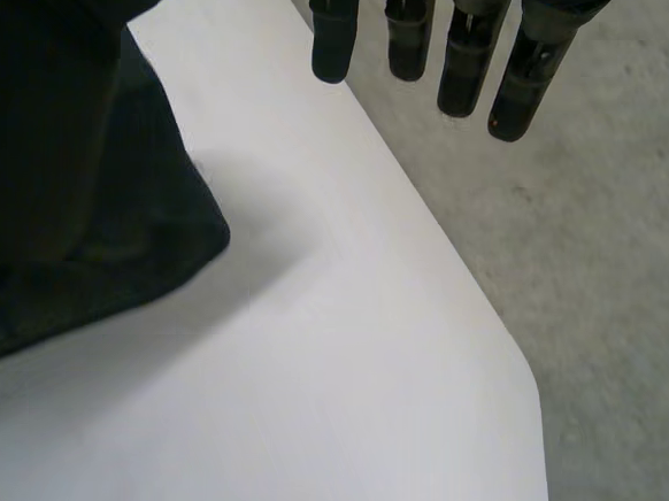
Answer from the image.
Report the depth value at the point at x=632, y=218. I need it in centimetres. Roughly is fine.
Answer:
53 centimetres.
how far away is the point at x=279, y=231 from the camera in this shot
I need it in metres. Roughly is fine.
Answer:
0.28 metres.
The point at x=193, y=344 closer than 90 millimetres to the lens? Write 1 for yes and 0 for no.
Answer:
0
